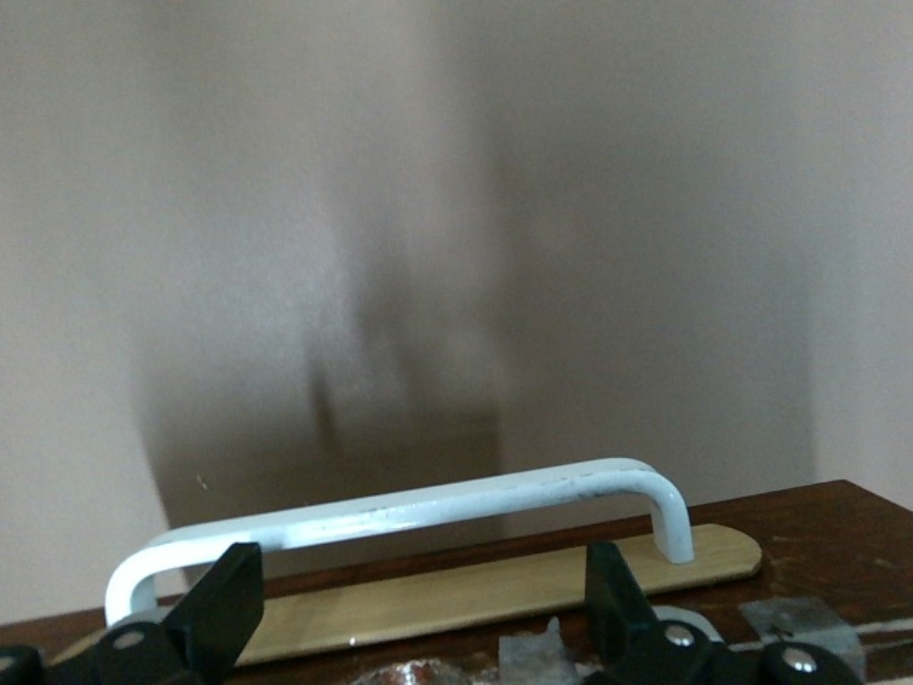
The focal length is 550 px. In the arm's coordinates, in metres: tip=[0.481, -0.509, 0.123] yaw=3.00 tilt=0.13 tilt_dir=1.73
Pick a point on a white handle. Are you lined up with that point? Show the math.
White handle: pixel (422, 507)
Going straight down, the gripper lands at: (431, 415)
Error right in the picture: about -0.001 m
Error up in the picture: about 0.018 m, ignoring height (the point only appears below the landing spot because of the viewpoint)
Picture right, in the arm's axes = (cos(yaw), sin(yaw)) = (cos(3.00), sin(3.00)) = (-0.990, 0.141)
Picture up, in the arm's axes = (-sin(yaw), cos(yaw)) = (-0.141, -0.990)
Move = error right * picture right + error up * picture up = -0.001 * (-0.990, 0.141) + 0.018 * (-0.141, -0.990) = (-0.002, -0.018) m
New position = tip + move = (0.481, -0.509) + (-0.002, -0.018) = (0.479, -0.527) m
Distance to move = sqrt((-0.002)^2 + (-0.018)^2) = 0.018 m
Lined up (within 0.02 m)? 0.018 < 0.02, so yes
